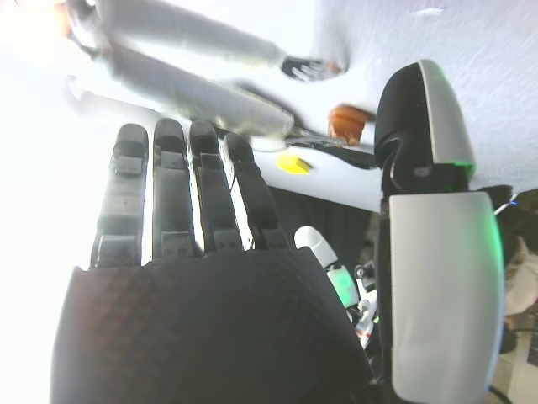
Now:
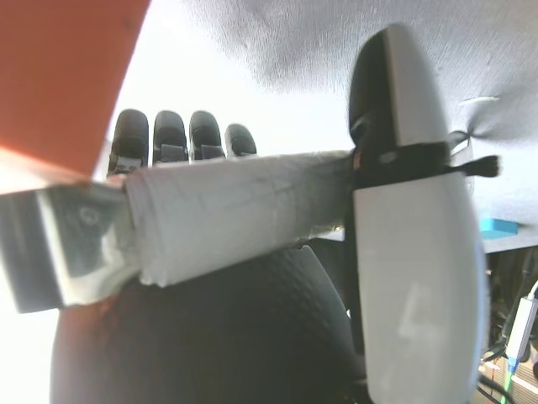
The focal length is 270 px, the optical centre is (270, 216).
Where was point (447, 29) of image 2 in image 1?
out of view
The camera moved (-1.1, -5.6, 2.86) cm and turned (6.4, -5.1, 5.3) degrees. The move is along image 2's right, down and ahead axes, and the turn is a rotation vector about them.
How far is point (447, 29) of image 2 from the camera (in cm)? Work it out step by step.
In image 1: out of view, so can't triangulate
Depth ≈ 10.5 cm
